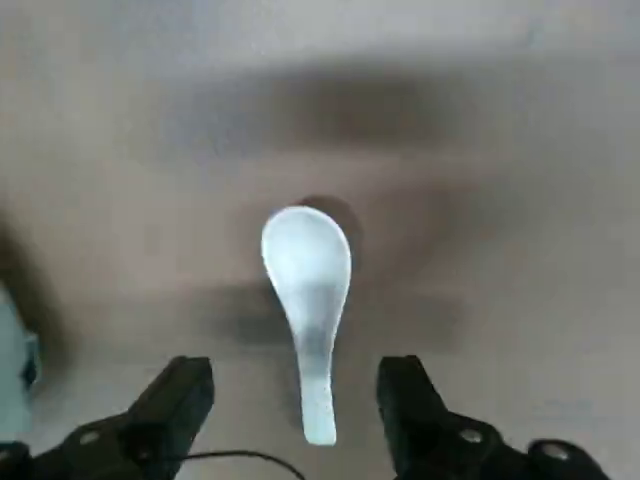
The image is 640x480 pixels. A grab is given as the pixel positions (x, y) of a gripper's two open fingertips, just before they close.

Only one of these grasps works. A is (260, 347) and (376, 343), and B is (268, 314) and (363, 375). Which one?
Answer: A

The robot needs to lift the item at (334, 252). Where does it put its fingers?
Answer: [[274, 341], [358, 342]]

